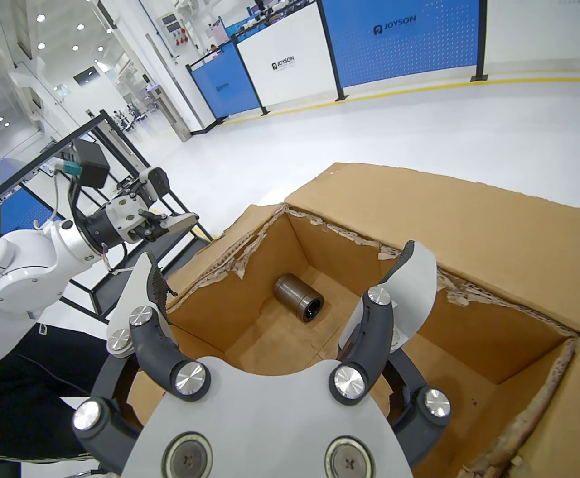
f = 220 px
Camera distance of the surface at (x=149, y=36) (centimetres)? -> About 295.9 cm
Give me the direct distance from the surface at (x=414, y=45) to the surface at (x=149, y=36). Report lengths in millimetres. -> About 3559 mm
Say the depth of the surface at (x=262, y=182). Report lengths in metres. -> About 2.090 m
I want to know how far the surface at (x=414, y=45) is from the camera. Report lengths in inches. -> About 77.8 in
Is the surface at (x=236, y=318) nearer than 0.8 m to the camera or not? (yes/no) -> Yes
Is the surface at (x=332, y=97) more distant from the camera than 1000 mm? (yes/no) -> Yes
